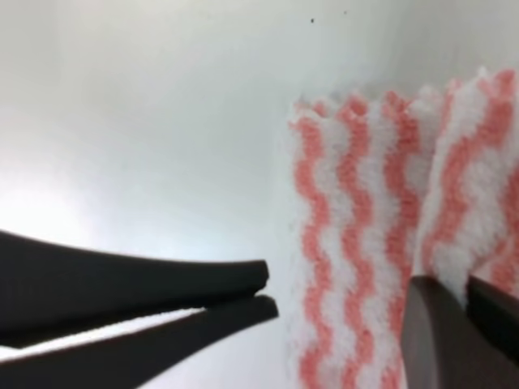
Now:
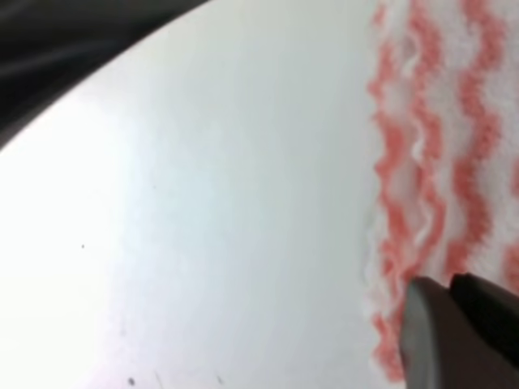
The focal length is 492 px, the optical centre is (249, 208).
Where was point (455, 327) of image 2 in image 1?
on the gripper
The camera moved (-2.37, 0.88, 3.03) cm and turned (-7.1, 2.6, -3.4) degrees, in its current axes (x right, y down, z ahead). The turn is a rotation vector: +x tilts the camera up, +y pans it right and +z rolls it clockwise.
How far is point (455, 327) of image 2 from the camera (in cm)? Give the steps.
In image 1: it moves with the camera, so can't triangulate
Depth ≈ 9.8 cm
